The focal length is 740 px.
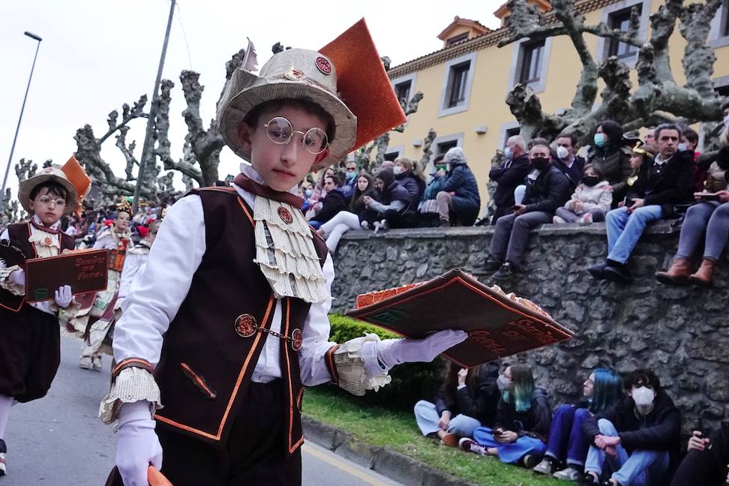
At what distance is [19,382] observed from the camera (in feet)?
14.9

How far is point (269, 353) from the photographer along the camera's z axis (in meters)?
2.14

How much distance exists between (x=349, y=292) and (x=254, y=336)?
10.7 meters

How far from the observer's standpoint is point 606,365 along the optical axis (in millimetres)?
7496

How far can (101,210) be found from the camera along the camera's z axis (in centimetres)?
2536

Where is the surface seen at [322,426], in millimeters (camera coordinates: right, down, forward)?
(-413, 1778, 7143)

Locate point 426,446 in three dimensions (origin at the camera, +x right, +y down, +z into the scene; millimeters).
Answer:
(546, 1807, 6584)

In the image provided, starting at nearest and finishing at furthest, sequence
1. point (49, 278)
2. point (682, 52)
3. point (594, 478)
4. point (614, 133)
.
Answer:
1. point (49, 278)
2. point (594, 478)
3. point (614, 133)
4. point (682, 52)

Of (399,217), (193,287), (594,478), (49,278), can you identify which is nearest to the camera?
(193,287)

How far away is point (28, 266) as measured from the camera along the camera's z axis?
4.24 metres

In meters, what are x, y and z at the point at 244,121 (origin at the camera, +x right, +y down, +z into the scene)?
(-0.40, -0.41, 2.44)

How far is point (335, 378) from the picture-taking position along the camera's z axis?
92.3 inches

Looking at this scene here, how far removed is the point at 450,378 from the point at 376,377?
5.31 m

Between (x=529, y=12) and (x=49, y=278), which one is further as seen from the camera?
(x=529, y=12)

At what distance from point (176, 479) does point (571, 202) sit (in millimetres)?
7702

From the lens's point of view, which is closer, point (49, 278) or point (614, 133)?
point (49, 278)

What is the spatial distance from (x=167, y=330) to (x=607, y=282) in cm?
650

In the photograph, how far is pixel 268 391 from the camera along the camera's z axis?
7.00ft

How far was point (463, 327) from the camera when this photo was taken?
221 centimetres

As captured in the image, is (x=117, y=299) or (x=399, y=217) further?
(x=399, y=217)

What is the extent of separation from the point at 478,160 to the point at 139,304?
2455cm

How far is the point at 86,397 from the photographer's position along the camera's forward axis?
7387 mm

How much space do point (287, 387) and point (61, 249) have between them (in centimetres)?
361
